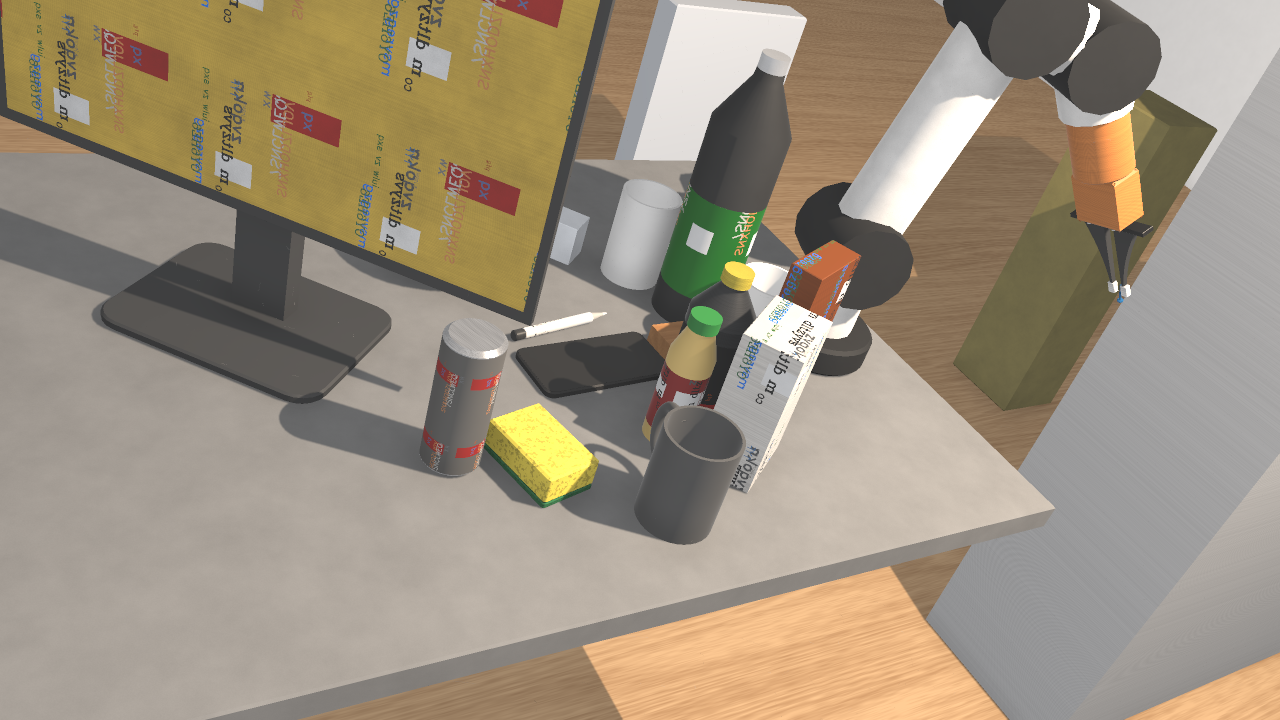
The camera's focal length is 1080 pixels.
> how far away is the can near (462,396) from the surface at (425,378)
roughly 164 mm
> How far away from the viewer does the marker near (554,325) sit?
roughly 1129 mm
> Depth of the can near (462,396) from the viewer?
roughly 865 mm
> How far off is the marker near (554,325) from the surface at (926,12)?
roughly 5312 mm
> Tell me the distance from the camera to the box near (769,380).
roughly 942 mm
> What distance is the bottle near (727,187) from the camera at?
roughly 1113 mm
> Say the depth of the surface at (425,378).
roughly 1017 mm
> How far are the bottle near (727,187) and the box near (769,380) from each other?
roughly 261 mm
